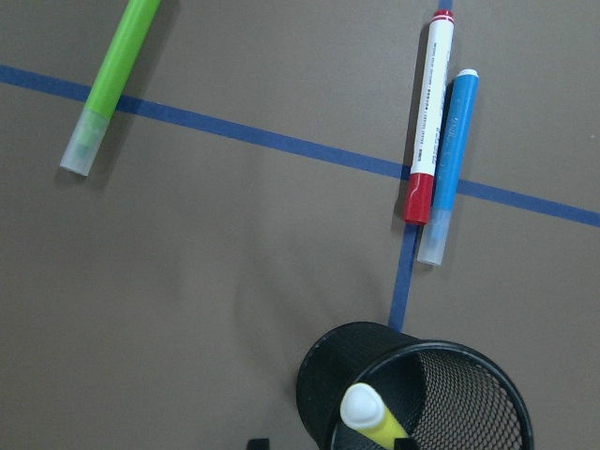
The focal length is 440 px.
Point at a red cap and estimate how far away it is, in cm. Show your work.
Pixel: (417, 206)
Endpoints: (415, 224), (421, 174)
Size in the image = sqrt((421 - 415)^2 + (224 - 174)^2) = 50 px
Physical size: about 3.2 cm
Distance = focal length * physical size / size in the image = 440 * 3.2 / 50 = 28.2 cm
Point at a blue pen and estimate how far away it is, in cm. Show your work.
Pixel: (432, 246)
Endpoints: (428, 264), (469, 69)
Size in the image = sqrt((469 - 428)^2 + (264 - 69)^2) = 199 px
Physical size: about 13.3 cm
Distance = focal length * physical size / size in the image = 440 * 13.3 / 199 = 29.4 cm
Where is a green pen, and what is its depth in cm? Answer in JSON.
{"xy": [115, 69], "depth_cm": 25.1}
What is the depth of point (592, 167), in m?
0.311
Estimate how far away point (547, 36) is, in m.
0.315
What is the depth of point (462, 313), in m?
0.285
